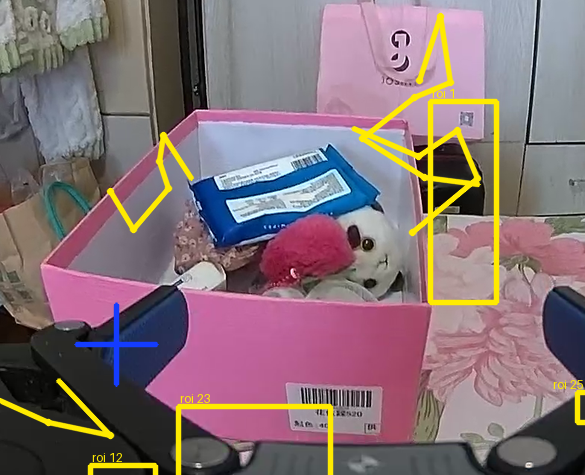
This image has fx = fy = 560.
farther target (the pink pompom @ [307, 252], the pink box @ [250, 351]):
The pink pompom.
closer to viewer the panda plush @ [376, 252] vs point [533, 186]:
The panda plush @ [376, 252].
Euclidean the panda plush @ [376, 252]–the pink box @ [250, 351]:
16 cm.
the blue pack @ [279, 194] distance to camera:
42 cm.
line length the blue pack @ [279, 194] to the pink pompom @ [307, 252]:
7 cm.
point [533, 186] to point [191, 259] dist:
104 cm.
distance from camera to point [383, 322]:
25 cm.
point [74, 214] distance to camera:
117 cm.
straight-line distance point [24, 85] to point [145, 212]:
94 cm.
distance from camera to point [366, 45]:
99 cm.
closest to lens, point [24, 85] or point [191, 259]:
Point [191, 259].
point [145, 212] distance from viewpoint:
42 cm.
